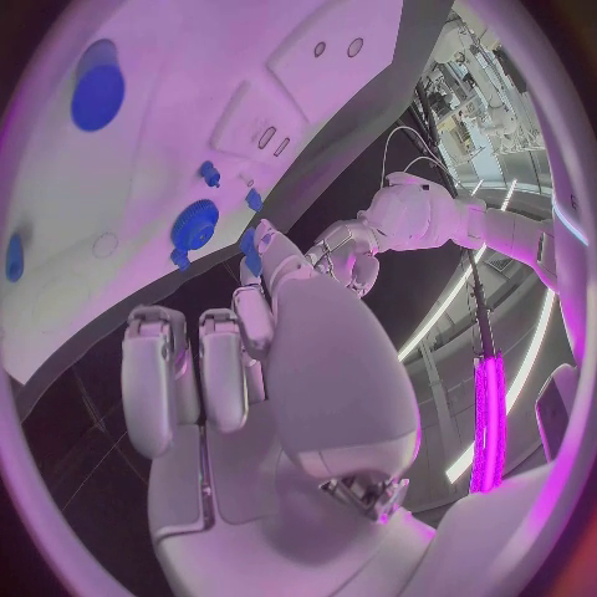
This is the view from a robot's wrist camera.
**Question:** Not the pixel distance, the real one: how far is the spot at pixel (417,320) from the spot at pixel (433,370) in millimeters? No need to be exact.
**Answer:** About 1513 mm

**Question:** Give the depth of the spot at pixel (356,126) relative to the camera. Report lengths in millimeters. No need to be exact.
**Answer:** About 270 mm

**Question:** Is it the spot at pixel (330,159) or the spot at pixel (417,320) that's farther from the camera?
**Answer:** The spot at pixel (417,320)

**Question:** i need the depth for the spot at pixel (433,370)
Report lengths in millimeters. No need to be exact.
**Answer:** About 1874 mm

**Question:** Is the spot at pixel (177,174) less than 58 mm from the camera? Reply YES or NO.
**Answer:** NO

